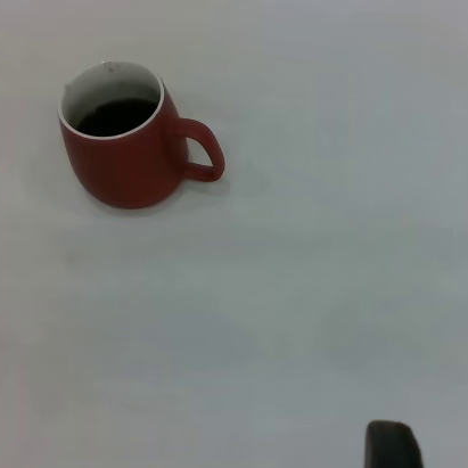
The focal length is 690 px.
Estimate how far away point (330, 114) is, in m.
0.620
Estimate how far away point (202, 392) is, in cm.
49.7
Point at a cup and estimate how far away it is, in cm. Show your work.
Position in the image: (129, 148)
Endpoints: (108, 61), (163, 199)
Span in the image = √((163 − 108)² + (199 − 61)²) = 149 px
Physical span ≈ 11.5 cm
Distance = focal length × physical span ÷ span in the image = 690 × 11.5 ÷ 149 = 53.3 cm
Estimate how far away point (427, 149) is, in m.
0.600
